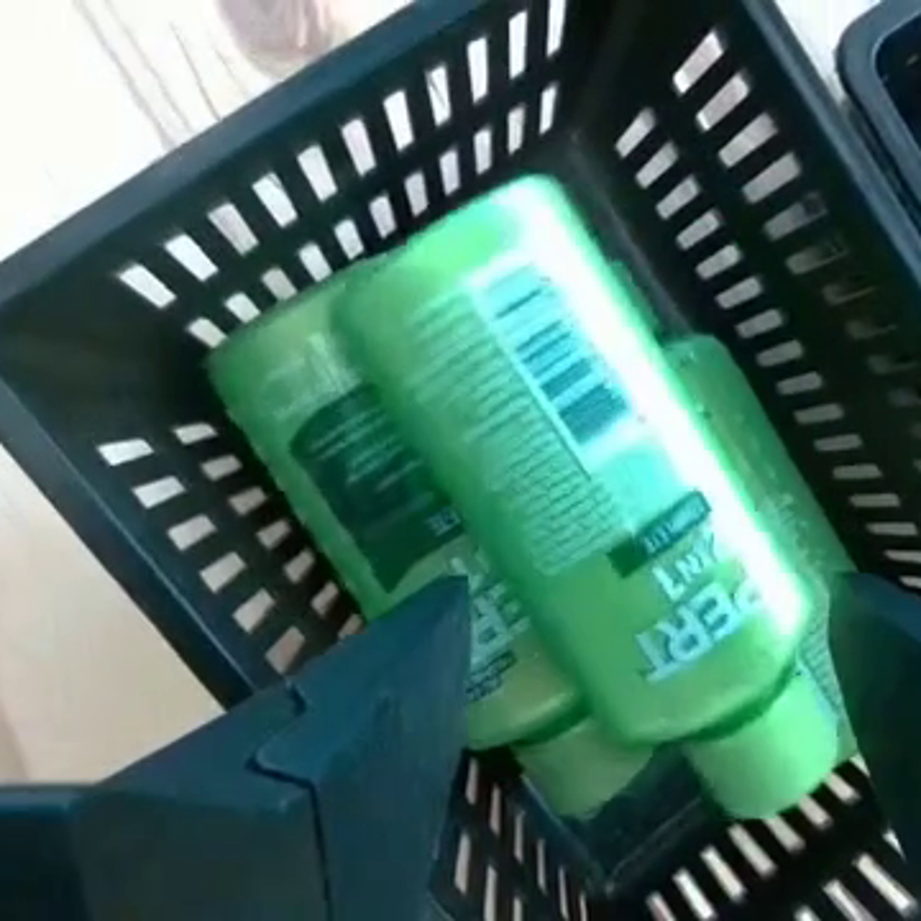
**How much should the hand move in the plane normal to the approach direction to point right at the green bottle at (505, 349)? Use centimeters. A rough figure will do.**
2 centimeters left, 3 centimeters up

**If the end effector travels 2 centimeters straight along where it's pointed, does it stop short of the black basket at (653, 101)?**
Yes

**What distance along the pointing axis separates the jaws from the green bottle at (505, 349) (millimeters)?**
Around 17 millimeters

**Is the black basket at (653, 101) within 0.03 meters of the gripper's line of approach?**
No

